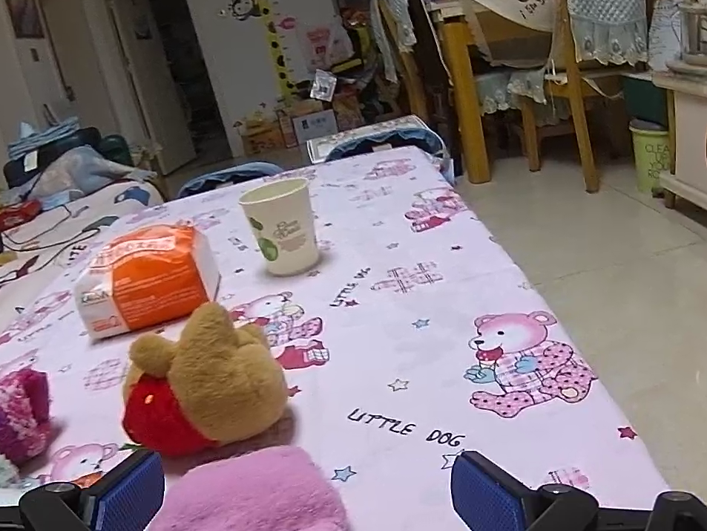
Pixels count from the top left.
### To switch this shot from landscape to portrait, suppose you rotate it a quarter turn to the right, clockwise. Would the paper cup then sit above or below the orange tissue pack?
Below.

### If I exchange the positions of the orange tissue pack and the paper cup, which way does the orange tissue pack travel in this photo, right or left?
Right.

